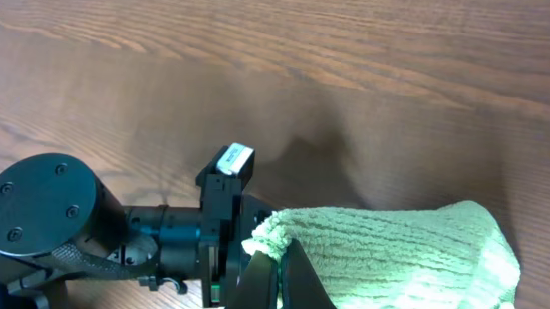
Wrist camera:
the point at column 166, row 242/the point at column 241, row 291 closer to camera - the point at column 241, row 291
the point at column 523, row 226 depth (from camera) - 11.2 inches
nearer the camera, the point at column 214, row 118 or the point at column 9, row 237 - the point at column 9, row 237
